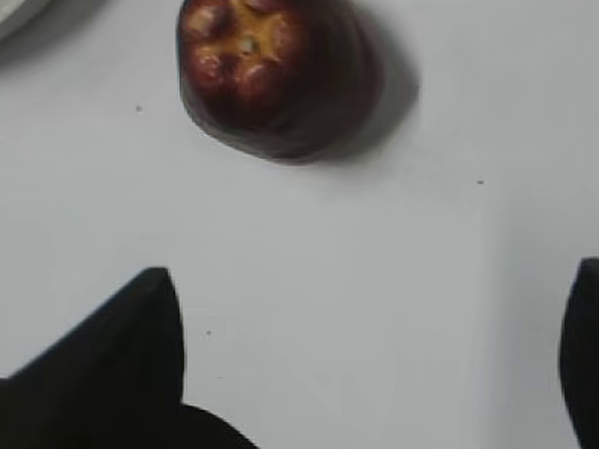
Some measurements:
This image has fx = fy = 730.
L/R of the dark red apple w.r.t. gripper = Left
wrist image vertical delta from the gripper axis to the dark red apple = Up by 9 mm
